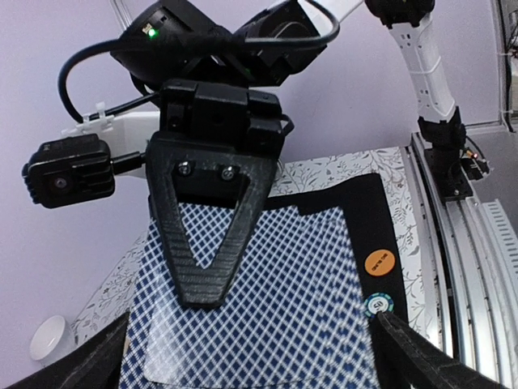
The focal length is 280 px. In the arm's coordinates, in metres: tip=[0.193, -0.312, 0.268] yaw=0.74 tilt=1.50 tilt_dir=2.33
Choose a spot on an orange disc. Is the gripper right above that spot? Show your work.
Orange disc: pixel (380, 262)
Going straight down, the gripper lands at: (257, 330)
Offset right in the image ≈ 0.114 m
Offset up in the image ≈ 0.224 m
Image right, in the arm's axes = (cos(yaw), sin(yaw)) = (cos(0.74), sin(0.74)) = (0.738, 0.674)
Image up, in the arm's axes = (-sin(yaw), cos(yaw)) = (-0.674, 0.738)
Move = offset right × image right + offset up × image up = 0.114 × (0.738, 0.674) + 0.224 × (-0.674, 0.738) = (-0.067, 0.242) m
Target = tip + move = (0.193, -0.312) + (-0.067, 0.242) = (0.126, -0.070) m
Length of the move = √((-0.067)² + 0.242²) = 0.251 m
Lined up (within 0.02 m)? 0.251 ≥ 0.02, so no
